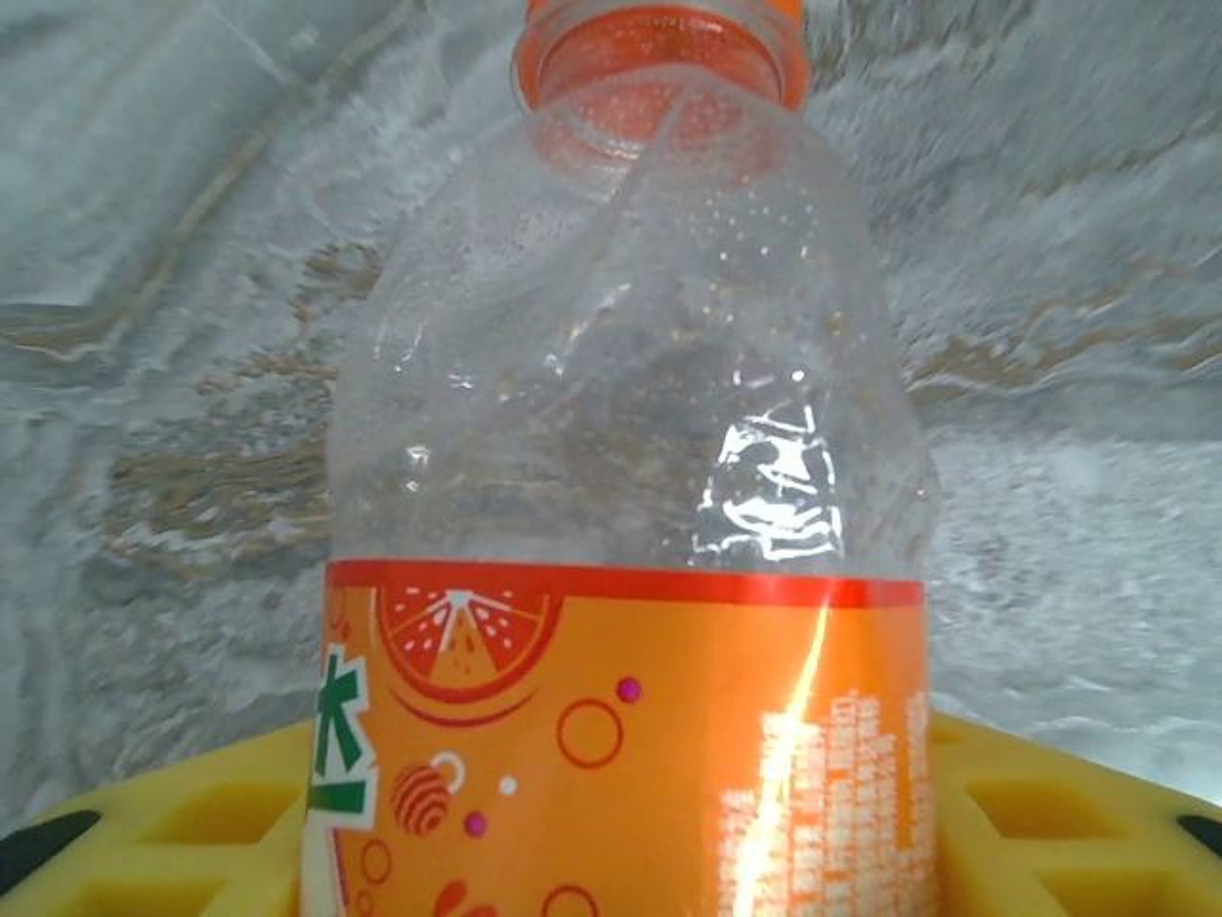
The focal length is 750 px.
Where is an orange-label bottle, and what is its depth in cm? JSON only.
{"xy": [548, 740], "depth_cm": 5.2}
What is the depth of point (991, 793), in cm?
6.9
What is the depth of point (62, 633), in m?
0.164
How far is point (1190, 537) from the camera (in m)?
0.161
